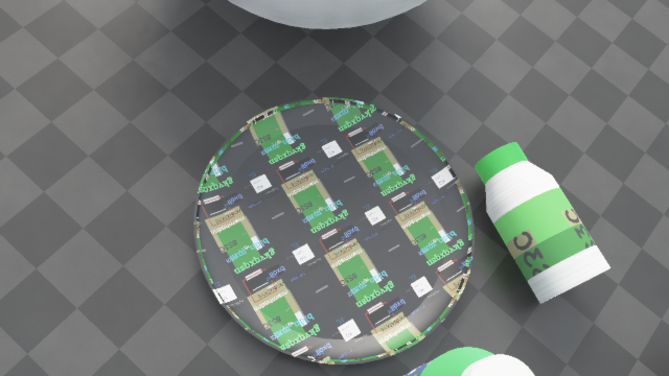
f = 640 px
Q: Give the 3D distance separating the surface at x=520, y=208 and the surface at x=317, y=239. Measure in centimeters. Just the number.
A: 11.9
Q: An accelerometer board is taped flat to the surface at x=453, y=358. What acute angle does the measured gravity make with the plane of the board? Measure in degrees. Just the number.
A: 25
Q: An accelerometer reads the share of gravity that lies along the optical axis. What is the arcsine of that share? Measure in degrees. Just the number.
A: 65
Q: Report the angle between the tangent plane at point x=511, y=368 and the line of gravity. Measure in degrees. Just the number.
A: 90
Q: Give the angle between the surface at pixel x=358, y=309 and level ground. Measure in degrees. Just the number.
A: 0
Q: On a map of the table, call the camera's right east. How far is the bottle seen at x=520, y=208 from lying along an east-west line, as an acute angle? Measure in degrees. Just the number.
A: 64
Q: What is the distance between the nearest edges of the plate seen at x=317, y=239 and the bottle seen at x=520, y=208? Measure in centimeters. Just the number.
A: 0.9
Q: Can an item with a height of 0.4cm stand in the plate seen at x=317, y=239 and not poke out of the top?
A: Yes.
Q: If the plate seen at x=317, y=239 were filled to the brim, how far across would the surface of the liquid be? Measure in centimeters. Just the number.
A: 16.5
